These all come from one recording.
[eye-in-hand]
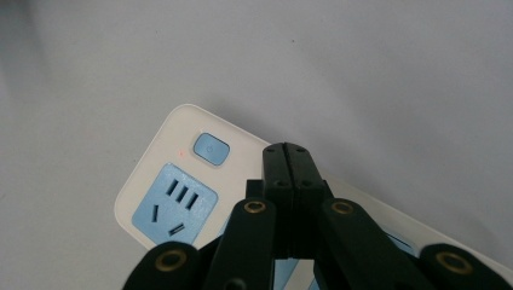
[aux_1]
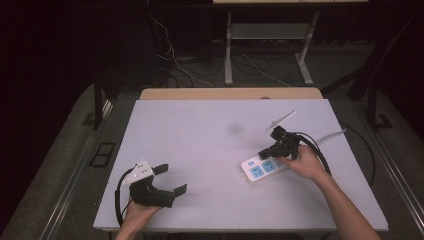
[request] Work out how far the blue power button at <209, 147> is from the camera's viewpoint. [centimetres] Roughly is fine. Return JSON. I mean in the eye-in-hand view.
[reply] {"value_cm": 13}
